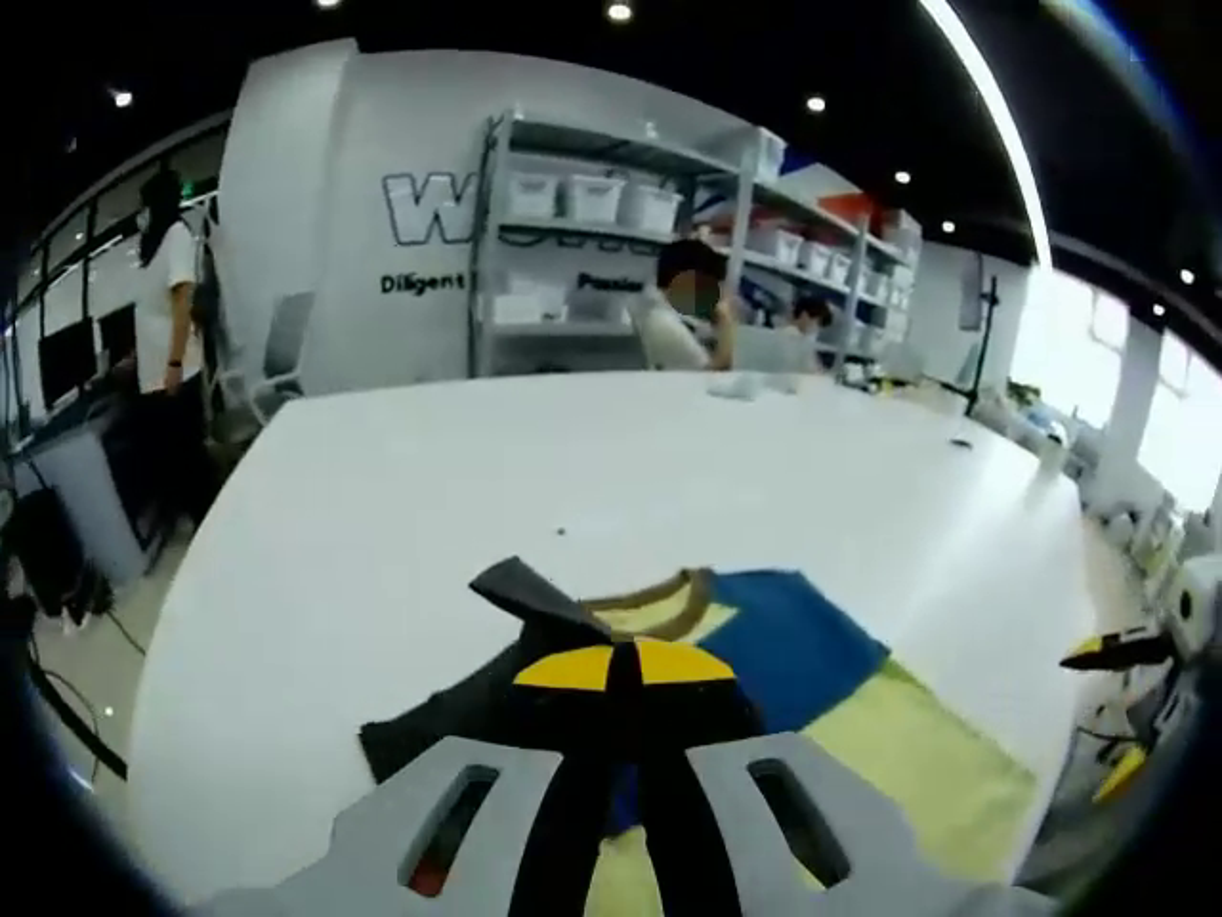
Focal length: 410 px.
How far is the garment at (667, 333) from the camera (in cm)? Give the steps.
Real span: about 17.5 cm
Endpoints: (645, 351), (683, 322)
Span in the image = sqrt((683 - 645)^2 + (351 - 322)^2) = 48 px
Distance = focal length * real span / span in the image = 410 * 17.5 / 48 = 149.5 cm
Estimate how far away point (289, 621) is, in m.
0.248
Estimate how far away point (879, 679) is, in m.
0.266
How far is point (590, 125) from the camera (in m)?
1.531
